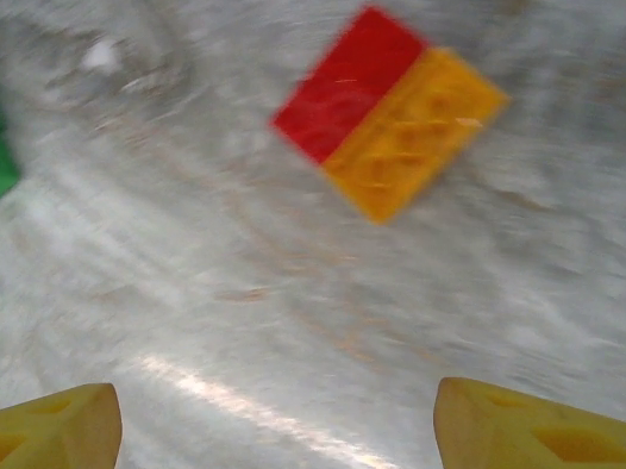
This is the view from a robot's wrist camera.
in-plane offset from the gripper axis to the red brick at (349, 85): right: 3 centimeters, then up: 4 centimeters
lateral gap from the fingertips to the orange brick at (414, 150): right: 5 centimeters
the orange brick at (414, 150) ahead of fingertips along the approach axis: 10 centimeters
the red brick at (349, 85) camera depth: 18 centimeters
